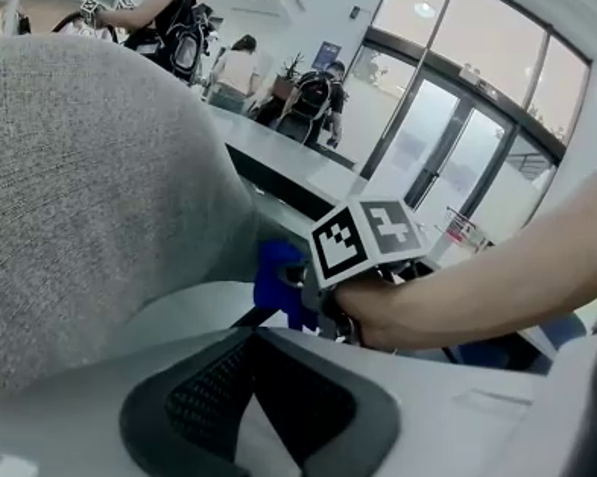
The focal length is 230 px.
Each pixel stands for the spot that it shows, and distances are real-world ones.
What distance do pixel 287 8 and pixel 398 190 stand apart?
3.189 m

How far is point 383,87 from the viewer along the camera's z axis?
9.833 feet

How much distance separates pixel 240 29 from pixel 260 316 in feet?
14.684

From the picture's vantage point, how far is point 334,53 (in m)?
2.737

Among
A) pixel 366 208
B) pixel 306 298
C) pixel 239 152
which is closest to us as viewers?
pixel 366 208

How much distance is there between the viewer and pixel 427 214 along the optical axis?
11.262 feet

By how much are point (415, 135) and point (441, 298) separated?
3715 mm

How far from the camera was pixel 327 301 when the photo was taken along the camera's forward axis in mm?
219

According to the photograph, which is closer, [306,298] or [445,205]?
[306,298]

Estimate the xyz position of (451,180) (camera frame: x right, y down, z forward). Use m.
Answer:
(2.357, -0.837, 3.200)

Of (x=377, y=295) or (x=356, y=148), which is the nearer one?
(x=377, y=295)

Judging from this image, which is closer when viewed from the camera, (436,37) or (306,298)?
(306,298)

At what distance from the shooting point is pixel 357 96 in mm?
3122

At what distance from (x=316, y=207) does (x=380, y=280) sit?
0.476ft

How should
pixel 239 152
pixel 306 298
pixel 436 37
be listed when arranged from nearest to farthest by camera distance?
1. pixel 306 298
2. pixel 239 152
3. pixel 436 37

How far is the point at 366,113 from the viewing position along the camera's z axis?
3161 millimetres

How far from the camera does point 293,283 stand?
0.930 feet

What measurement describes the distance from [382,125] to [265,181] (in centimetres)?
349.5

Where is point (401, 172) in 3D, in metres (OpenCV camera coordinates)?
(1.578, -0.966, 3.313)

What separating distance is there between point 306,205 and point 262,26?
4.196 m

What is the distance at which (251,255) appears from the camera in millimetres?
352

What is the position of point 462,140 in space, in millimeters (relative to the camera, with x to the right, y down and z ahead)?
(2505, -1391, 2986)

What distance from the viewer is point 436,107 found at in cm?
290.2
